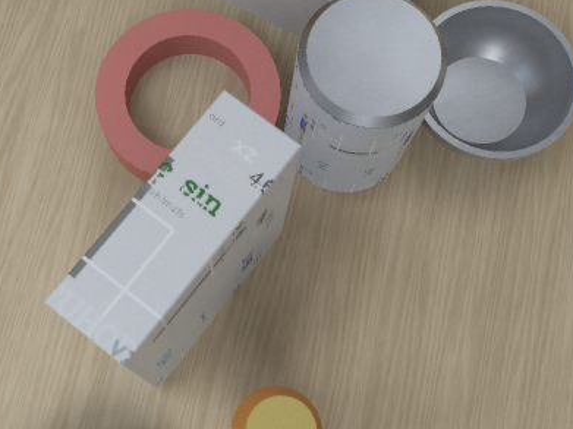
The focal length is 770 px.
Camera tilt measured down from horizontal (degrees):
73
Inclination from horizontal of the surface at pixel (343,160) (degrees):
90
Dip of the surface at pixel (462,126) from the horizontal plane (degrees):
0
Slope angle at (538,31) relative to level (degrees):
77
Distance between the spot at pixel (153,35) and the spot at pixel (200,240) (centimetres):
20.6
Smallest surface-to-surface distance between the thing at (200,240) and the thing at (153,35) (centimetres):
0.5
